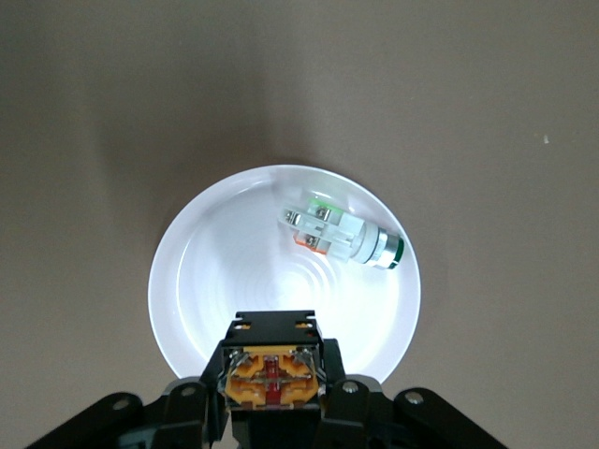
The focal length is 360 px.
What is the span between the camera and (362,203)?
24.0cm

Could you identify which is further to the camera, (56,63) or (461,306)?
(461,306)

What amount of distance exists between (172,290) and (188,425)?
167 mm

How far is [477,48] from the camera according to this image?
24.1cm

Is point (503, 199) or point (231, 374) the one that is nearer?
point (231, 374)

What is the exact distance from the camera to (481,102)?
247 millimetres

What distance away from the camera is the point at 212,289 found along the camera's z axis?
0.255 m

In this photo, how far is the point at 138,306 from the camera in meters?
0.256

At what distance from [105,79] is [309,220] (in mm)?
158

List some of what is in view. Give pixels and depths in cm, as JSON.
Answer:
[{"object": "round pale plate", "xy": [197, 280], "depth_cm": 25.2}]

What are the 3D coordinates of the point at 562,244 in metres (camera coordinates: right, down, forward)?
(0.196, 0.014, 0.269)

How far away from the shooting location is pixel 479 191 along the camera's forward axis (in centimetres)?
25.8

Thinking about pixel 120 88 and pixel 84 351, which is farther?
pixel 84 351

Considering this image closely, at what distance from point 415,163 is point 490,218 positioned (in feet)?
0.232

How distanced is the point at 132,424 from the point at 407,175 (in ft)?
0.703

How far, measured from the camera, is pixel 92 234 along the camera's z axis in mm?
245

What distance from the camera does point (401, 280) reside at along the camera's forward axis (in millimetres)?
255

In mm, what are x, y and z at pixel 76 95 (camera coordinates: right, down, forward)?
(-144, -83, 229)
